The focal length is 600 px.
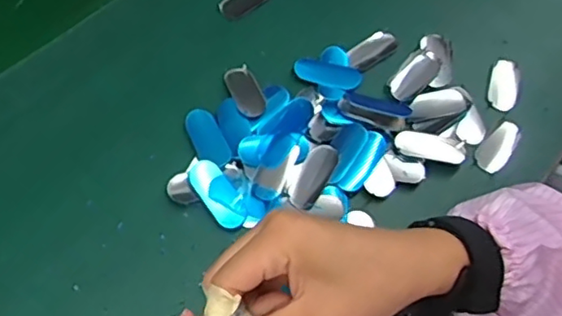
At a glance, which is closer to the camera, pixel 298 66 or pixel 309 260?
pixel 309 260

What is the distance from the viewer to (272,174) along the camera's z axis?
483mm

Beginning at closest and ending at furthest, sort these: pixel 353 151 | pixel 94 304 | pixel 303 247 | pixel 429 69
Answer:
1. pixel 303 247
2. pixel 94 304
3. pixel 353 151
4. pixel 429 69

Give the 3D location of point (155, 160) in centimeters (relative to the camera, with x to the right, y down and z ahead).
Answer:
(-9.9, 0.2, 46.9)

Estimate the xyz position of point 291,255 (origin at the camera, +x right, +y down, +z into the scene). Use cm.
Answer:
(0.5, 4.7, 28.9)

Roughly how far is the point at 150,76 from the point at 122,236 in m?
0.147

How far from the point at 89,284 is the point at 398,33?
0.364 meters

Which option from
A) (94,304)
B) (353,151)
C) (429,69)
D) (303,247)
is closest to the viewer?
(303,247)

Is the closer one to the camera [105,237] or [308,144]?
[105,237]

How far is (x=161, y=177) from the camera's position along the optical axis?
462 millimetres

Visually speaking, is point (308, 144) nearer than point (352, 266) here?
No

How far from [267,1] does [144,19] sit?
119 millimetres

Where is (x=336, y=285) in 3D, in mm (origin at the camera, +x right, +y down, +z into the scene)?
(27, 63, 295)

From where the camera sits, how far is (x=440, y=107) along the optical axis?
51.9 cm

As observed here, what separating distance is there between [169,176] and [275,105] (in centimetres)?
10.5

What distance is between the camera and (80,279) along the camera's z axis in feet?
1.377

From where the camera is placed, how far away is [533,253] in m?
0.353

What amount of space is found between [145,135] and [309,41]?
17.8 centimetres

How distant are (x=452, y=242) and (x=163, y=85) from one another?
284 millimetres

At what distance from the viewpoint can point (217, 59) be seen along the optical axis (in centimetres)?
52.7

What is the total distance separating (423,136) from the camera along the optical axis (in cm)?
49.6

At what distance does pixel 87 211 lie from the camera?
44.1 cm

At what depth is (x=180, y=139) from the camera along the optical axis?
0.481m
